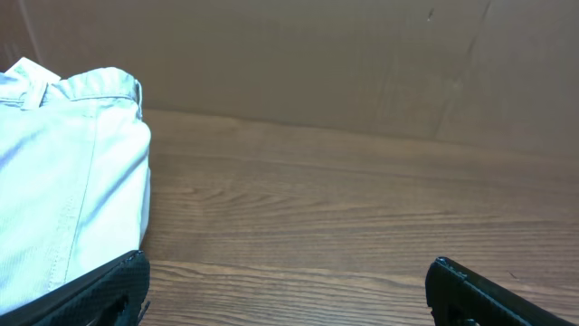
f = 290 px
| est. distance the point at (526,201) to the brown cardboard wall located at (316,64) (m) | 0.431 |
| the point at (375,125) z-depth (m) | 0.631 |
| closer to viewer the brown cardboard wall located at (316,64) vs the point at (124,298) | point at (124,298) |
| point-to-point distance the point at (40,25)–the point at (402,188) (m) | 0.688 |
